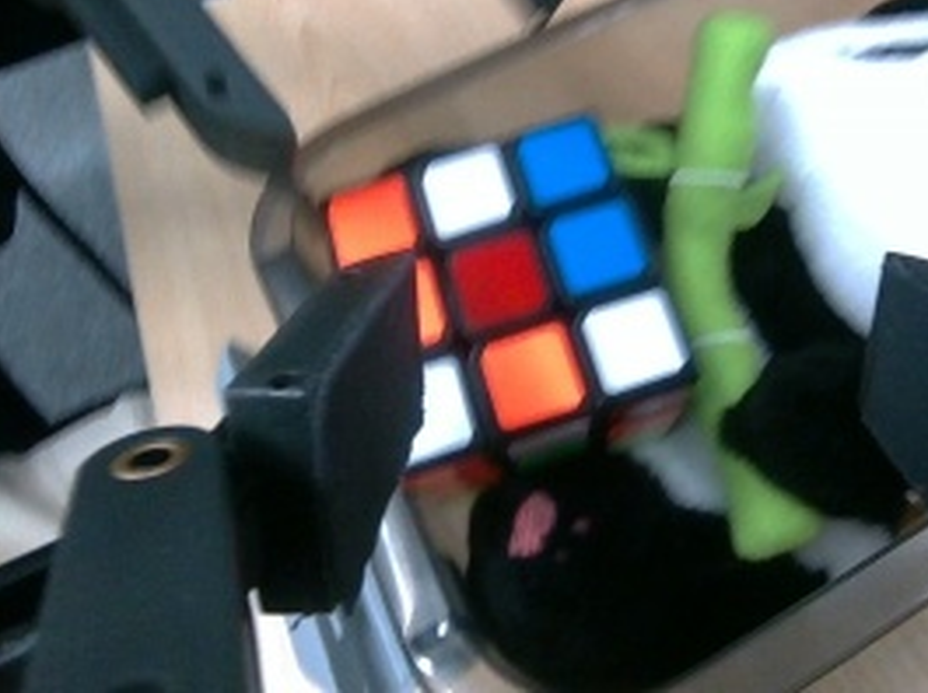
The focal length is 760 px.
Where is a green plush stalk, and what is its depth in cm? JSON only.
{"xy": [716, 204], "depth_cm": 17.3}
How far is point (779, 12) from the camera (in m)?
0.24
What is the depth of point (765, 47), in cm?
17.2
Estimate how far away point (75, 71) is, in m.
1.37
